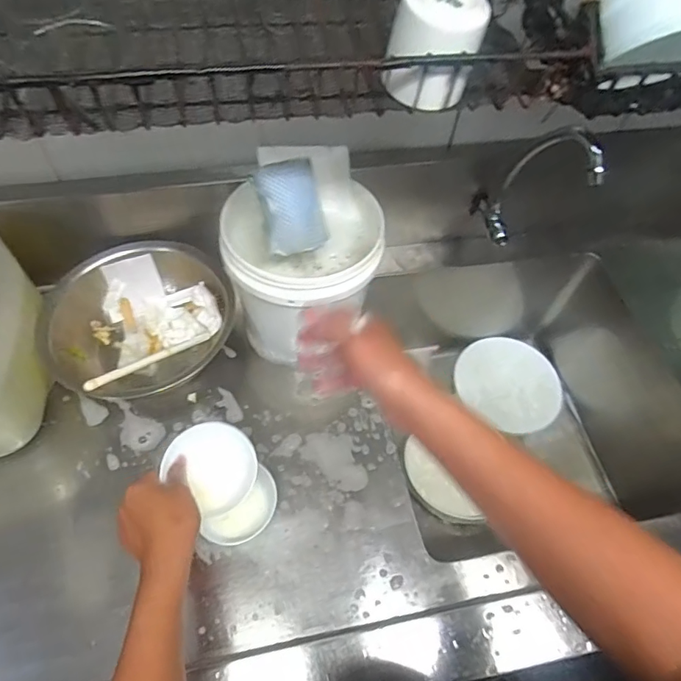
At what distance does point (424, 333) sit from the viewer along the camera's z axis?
3.876 ft

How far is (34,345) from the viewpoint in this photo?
669mm

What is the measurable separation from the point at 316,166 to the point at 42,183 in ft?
1.406

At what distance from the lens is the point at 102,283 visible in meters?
0.755

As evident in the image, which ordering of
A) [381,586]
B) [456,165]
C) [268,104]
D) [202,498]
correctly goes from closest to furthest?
[268,104]
[202,498]
[381,586]
[456,165]

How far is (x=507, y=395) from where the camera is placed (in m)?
1.066

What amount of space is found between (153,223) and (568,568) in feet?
2.529

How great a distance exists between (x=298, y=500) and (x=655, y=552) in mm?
416

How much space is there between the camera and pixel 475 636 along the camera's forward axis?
571 mm

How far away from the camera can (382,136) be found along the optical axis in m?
0.811

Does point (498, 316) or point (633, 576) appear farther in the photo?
point (498, 316)

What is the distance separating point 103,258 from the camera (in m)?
0.730

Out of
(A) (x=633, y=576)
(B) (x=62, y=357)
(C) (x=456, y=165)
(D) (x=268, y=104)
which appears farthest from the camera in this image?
(C) (x=456, y=165)

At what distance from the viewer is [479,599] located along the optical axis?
1.946 ft

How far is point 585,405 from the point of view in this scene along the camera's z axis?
109.2 centimetres

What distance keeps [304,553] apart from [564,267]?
0.762 m

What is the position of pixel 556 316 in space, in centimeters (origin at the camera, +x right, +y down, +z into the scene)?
(47.3, -5.0, 107.1)

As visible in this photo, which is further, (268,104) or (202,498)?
(202,498)

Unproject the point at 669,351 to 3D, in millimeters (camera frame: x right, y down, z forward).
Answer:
(602, 21, 896)

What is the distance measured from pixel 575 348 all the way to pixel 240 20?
3.001ft

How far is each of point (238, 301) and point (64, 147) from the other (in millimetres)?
339

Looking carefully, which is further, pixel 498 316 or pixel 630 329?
pixel 498 316

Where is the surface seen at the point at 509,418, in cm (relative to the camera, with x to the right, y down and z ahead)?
(36.6, 17.2, 104.8)
